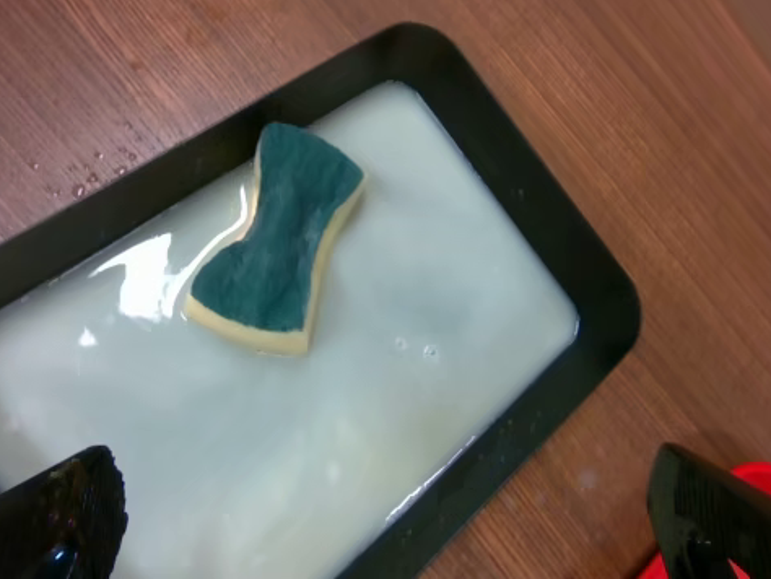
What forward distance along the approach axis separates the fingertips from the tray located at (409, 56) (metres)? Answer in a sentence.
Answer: The forward distance from the fingertips along the approach axis to the tray located at (409, 56) is 0.221 metres.
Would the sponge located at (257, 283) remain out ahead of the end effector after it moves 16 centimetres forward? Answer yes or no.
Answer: no
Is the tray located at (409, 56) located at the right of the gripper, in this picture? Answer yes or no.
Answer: yes
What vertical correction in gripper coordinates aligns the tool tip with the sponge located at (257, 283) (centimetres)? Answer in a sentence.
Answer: In the end effector's frame, the vertical correction needed to align with the sponge located at (257, 283) is 2.0 centimetres down.
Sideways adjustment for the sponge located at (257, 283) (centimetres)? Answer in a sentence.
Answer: Measured left/right from the fingertips, the sponge located at (257, 283) sits 5.1 centimetres to the left.
